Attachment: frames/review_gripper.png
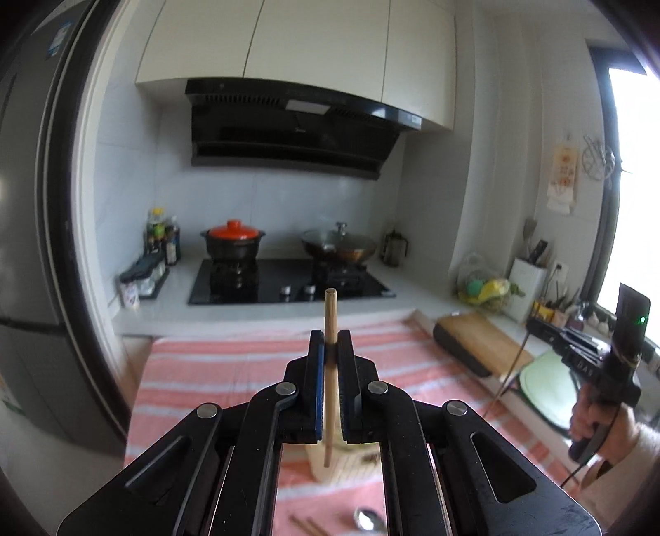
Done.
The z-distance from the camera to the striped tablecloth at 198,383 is 492 mm.
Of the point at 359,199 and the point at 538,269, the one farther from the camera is the point at 359,199.
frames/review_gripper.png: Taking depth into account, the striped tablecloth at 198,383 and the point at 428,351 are 656 mm apart.
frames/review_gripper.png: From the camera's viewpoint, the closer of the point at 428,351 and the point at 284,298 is the point at 428,351.
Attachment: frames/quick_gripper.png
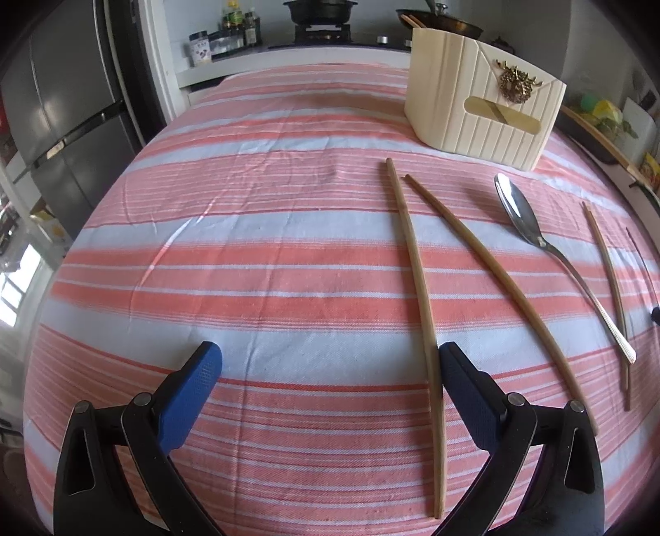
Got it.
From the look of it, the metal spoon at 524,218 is 147 mm from the camera.
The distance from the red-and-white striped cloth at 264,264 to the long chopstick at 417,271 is 84 mm.
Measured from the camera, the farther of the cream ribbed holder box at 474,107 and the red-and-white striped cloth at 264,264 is the cream ribbed holder box.
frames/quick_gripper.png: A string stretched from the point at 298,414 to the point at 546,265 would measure 187 mm.
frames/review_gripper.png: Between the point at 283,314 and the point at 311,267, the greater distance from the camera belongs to the point at 311,267.
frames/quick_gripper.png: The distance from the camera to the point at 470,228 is 153 mm.
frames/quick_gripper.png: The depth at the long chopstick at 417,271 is 133 mm.
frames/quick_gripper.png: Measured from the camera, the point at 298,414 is 93 mm away.
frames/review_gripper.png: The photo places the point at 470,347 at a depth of 641 mm.
